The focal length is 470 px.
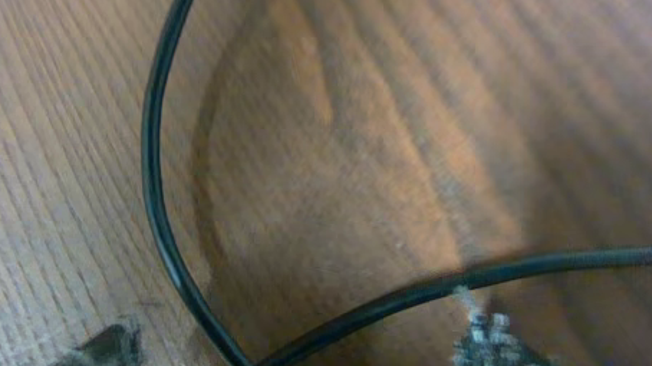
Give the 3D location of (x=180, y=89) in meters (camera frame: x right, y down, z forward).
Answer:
(-0.043, -0.027, 0.135)

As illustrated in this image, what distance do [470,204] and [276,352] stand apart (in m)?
0.06

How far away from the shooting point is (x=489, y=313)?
4.65 inches

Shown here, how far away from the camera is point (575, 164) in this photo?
0.13m

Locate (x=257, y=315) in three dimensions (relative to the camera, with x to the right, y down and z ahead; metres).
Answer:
(-0.018, 0.034, 0.118)

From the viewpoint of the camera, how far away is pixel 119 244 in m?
0.12

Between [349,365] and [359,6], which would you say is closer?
[349,365]

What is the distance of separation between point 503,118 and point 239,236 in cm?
7.9

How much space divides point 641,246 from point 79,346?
0.15 meters

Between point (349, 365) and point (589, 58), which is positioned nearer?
point (349, 365)

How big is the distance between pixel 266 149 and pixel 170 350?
0.06m

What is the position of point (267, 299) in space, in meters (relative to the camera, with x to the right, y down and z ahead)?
(-0.015, 0.030, 0.119)

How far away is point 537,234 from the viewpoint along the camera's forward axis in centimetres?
12.4

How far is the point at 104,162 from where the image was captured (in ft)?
0.42

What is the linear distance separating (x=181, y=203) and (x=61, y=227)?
0.04 m

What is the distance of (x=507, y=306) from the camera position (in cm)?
11.9

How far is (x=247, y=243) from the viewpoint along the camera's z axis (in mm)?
123

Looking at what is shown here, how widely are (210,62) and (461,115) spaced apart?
74 millimetres

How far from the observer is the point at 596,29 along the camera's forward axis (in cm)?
14.1

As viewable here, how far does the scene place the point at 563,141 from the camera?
13.1cm

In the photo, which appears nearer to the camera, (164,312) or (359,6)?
(164,312)
